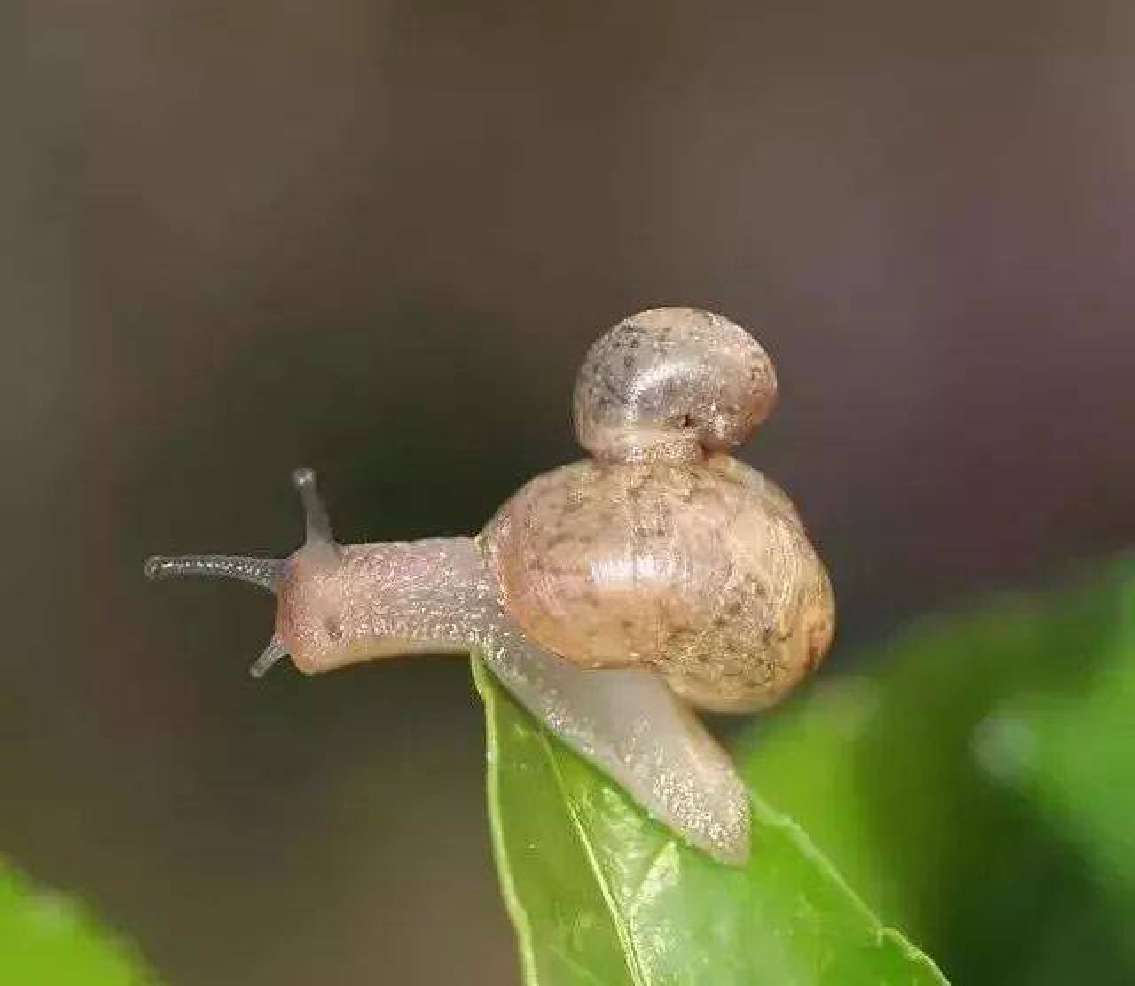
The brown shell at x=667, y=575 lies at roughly 71 mm from the camera.
